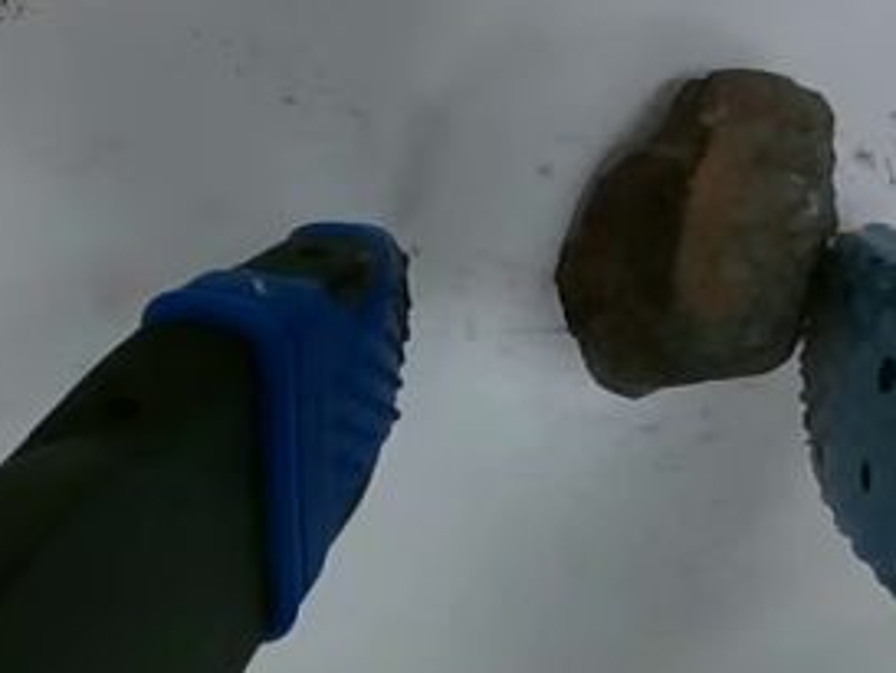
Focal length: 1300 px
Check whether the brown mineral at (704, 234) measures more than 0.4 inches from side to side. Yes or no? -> Yes
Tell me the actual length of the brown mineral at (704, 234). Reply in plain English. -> I'd put the brown mineral at (704, 234) at 1.3 inches.
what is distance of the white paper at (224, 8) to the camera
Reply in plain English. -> Depth: 4.3 inches.
